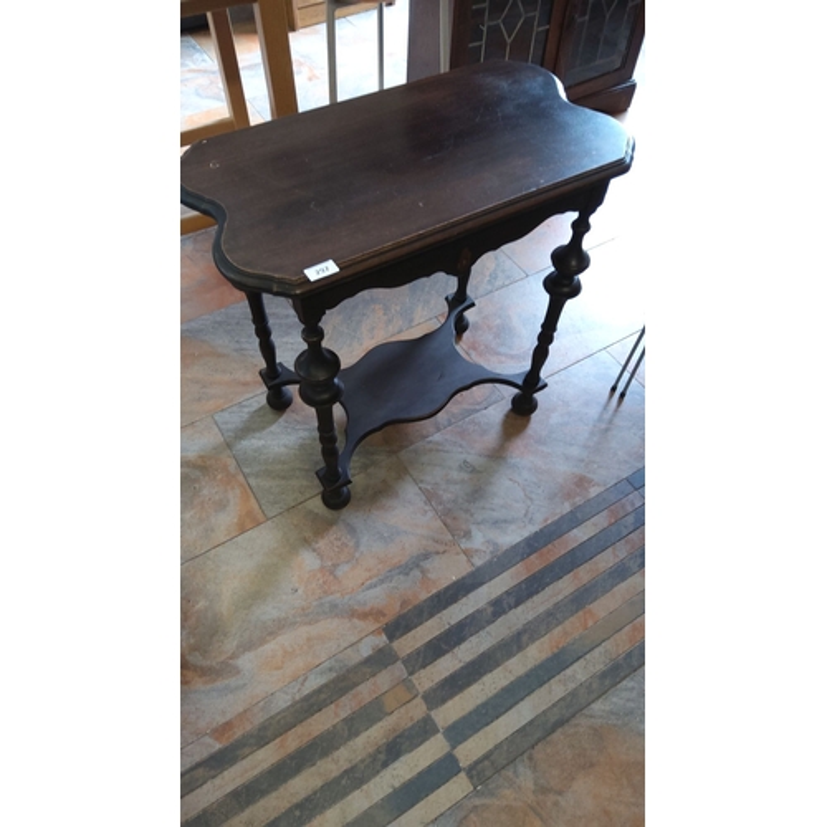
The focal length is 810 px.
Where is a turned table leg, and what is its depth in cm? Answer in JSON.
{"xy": [558, 300], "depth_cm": 195.7}
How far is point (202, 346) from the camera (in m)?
2.428
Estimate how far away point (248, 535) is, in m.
2.025
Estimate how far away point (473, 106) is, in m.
1.757
